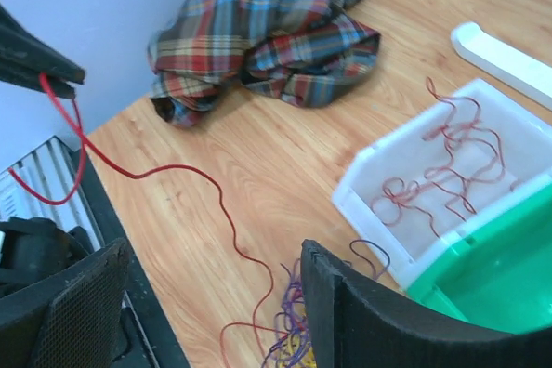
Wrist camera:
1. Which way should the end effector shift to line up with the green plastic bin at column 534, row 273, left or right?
Right.
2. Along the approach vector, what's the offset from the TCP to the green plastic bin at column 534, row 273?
Approximately 10.0 centimetres.
